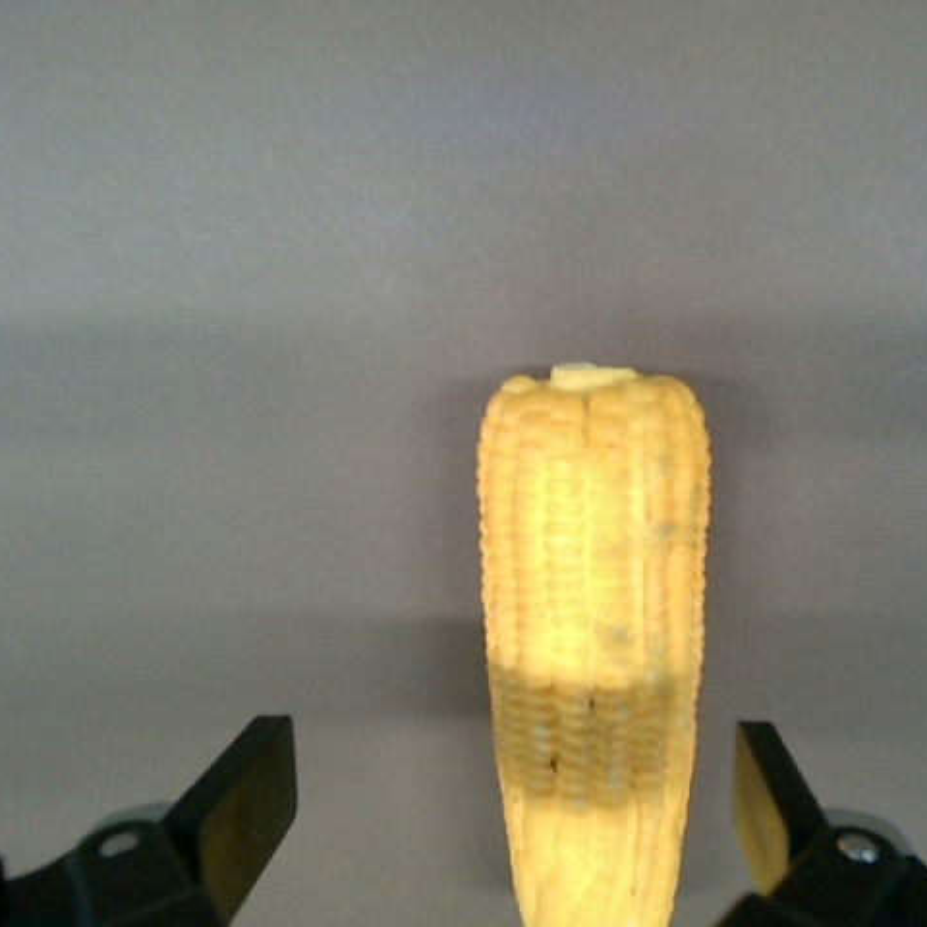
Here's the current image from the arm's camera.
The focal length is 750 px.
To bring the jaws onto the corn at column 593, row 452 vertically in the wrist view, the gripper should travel 2.5 inches up.
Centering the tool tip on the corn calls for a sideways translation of 0.6 inches to the right.
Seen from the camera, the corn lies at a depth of 5.8 inches.
